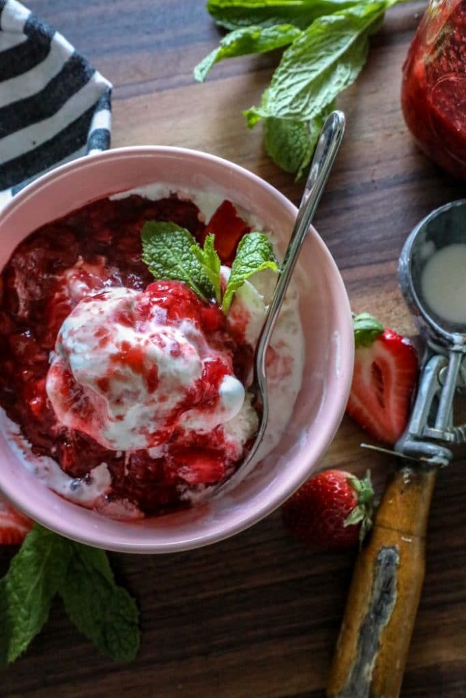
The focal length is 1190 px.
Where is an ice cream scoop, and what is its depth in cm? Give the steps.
Position in the image: (142, 368)
Endpoints: (48, 375), (230, 360)
Apparent size = sqrt((230 - 48)^2 + (375 - 360)^2) = 183 px
Real size ≈ 6.3 cm
Depth = focal length * real size / apparent size = 1190 * 6.3 / 183 = 41.0 cm
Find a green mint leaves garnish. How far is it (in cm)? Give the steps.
Position in the image: (202, 262)
Endpoints: (142, 250), (277, 269)
Apparent size = sqrt((277 - 142)^2 + (269 - 250)^2) = 136 px
Real size ≈ 4.9 cm
Depth = focal length * real size / apparent size = 1190 * 4.9 / 136 = 42.9 cm
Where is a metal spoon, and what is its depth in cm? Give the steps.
Position in the image: (285, 275)
Endpoints: (232, 488), (336, 111)
Apparent size = sqrt((336 - 232)^2 + (488 - 111)^2) = 391 px
Real size ≈ 13.8 cm
Depth = focal length * real size / apparent size = 1190 * 13.8 / 391 = 42.0 cm
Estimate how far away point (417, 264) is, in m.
0.47
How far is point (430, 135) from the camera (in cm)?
46.7
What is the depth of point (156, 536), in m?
0.42
